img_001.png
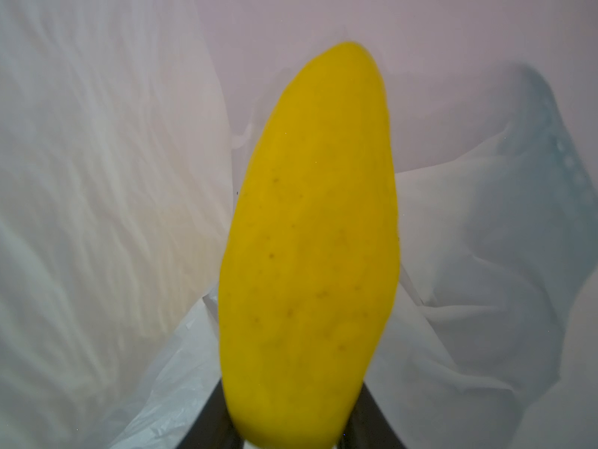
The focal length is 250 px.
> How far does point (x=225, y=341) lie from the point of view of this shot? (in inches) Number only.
2.6
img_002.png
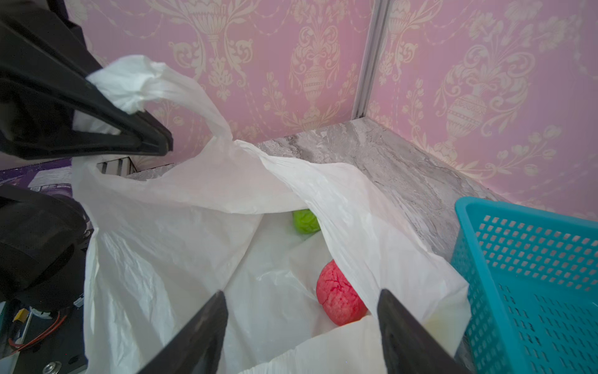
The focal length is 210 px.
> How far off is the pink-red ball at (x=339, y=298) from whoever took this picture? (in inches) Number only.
9.6
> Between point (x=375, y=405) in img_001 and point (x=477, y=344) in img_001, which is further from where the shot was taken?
point (x=477, y=344) in img_001
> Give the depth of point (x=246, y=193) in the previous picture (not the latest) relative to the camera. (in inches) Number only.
2.6
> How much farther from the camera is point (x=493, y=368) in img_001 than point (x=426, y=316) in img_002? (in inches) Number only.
1.2
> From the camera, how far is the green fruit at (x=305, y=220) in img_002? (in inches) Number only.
13.5
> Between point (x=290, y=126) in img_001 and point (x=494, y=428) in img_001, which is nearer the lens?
point (x=290, y=126) in img_001
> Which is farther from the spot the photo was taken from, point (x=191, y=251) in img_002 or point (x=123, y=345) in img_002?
point (x=191, y=251) in img_002
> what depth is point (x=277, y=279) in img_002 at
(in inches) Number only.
12.0
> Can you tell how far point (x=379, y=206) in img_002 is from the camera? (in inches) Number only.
7.5
